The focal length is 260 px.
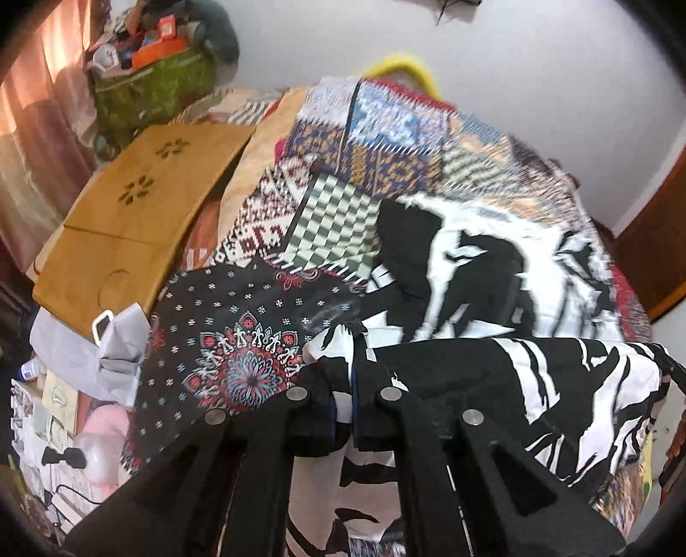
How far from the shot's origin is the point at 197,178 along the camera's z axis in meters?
0.38

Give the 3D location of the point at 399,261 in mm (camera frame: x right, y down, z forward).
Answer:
(53, -15, 247)

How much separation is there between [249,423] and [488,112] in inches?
61.24

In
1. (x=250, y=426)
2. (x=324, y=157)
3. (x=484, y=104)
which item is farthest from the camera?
(x=484, y=104)

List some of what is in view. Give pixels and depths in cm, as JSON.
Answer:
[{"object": "black-and-white patterned garment", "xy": [485, 274], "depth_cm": 23.3}, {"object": "patchwork quilt", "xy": [386, 163], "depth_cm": 42.4}, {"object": "wooden lap tray", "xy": [133, 223], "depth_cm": 31.2}]

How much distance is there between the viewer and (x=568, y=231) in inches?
10.61

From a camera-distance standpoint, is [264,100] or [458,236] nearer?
[458,236]

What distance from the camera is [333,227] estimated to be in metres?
0.34

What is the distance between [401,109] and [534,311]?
455mm

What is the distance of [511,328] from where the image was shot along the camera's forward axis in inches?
8.05

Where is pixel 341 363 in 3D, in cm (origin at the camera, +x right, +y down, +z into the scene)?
(-0.1, 3.5, 10.1)

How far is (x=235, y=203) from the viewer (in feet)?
1.00

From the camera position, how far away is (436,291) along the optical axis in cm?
22.9

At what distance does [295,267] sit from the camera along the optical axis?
25.7 centimetres

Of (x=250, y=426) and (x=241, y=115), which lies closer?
(x=250, y=426)

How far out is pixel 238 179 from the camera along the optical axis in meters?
0.36

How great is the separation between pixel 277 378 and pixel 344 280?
0.11m

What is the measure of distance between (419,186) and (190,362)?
1.279ft
